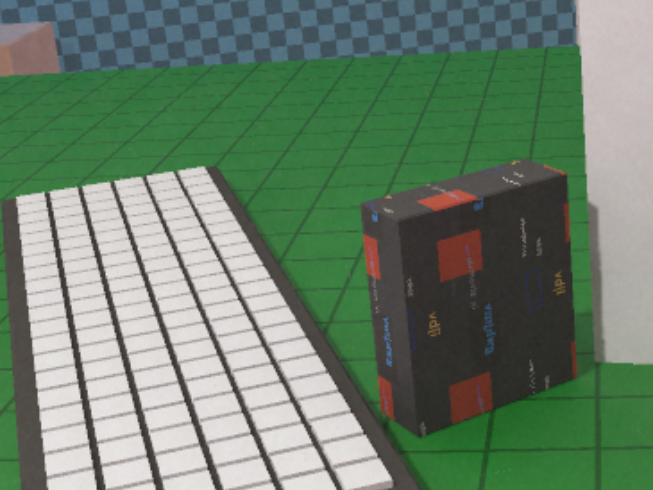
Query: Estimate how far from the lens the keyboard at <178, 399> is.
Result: about 21.4 inches
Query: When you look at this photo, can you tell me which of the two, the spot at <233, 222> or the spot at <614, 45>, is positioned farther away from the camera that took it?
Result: the spot at <233, 222>
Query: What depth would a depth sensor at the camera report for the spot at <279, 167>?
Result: about 35.1 inches
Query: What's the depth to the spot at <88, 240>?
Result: about 29.0 inches
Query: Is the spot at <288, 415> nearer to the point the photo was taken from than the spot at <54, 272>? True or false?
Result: true
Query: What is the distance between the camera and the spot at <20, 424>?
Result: about 21.5 inches
